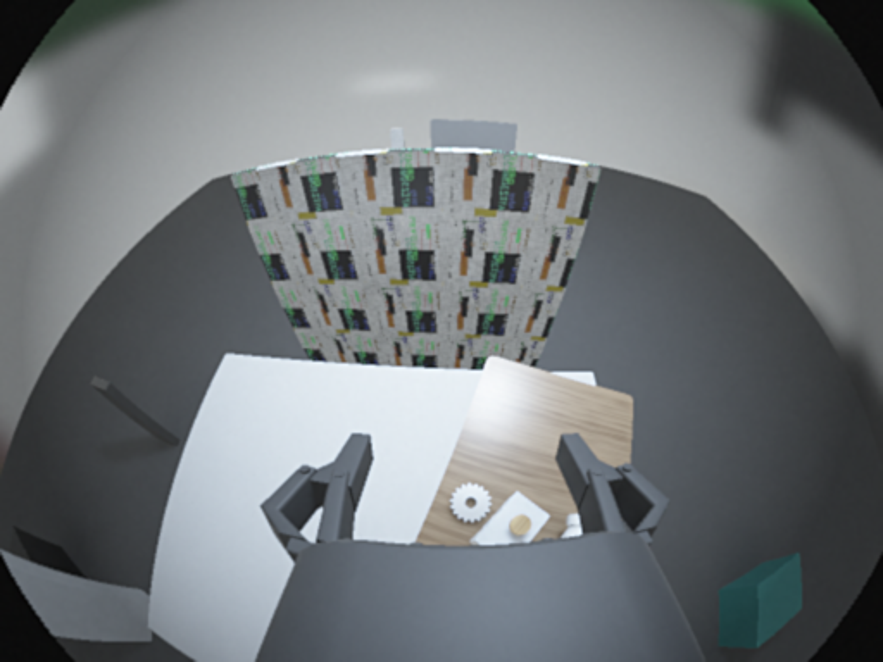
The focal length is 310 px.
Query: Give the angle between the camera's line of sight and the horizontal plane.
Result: 49 deg
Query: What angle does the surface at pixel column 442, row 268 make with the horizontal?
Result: 90 deg
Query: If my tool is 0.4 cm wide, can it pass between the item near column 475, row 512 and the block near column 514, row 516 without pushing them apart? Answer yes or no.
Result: yes
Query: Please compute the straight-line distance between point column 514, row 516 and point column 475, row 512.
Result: 7.7 cm
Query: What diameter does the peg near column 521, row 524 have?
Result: 2.4 cm
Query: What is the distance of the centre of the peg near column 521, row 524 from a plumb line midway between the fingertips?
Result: 7.6 cm
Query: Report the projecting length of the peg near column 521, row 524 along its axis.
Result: 1.0 cm
